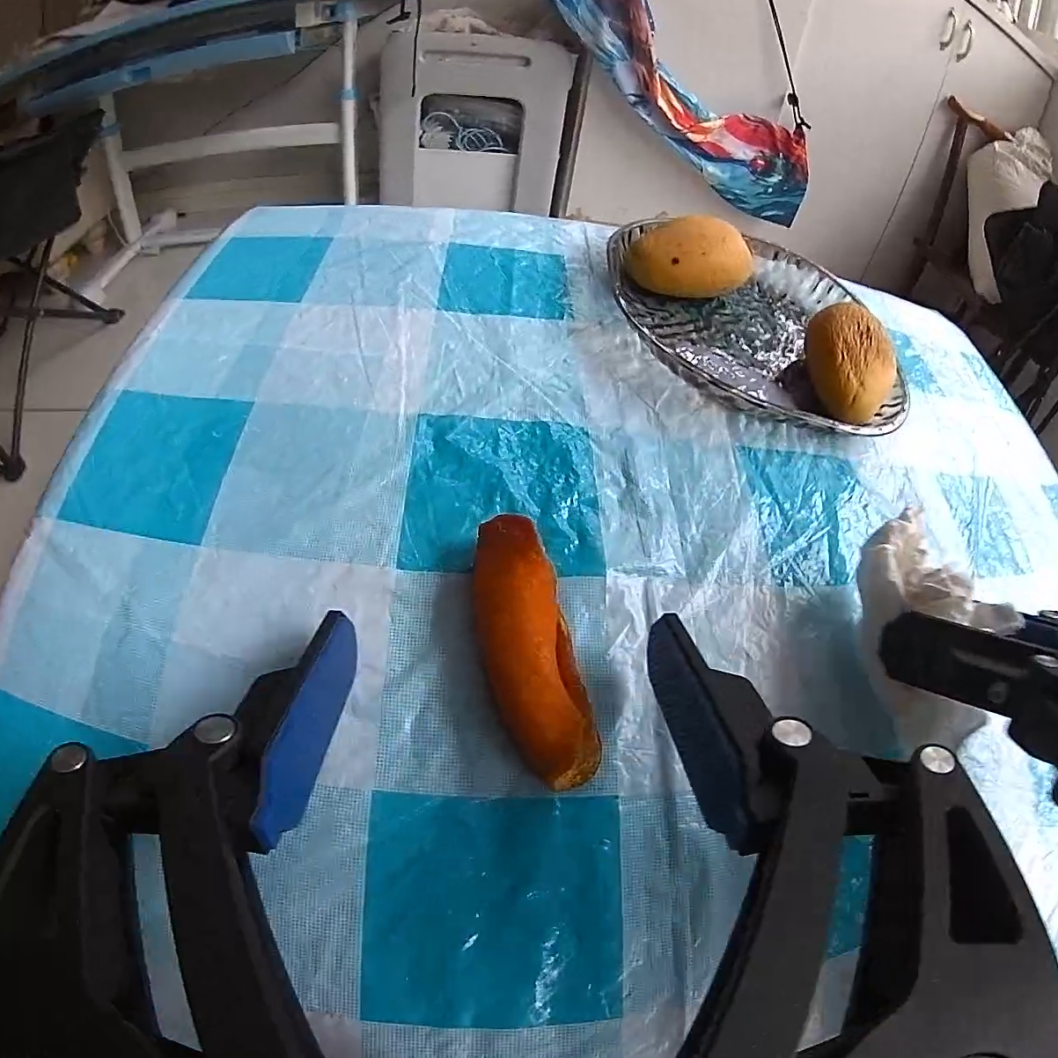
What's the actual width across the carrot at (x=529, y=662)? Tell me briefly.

roughly 1.9 centimeters

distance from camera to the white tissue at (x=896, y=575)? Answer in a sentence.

It's 10.9 centimeters away.

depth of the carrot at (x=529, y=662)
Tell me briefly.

About 10.8 centimeters.

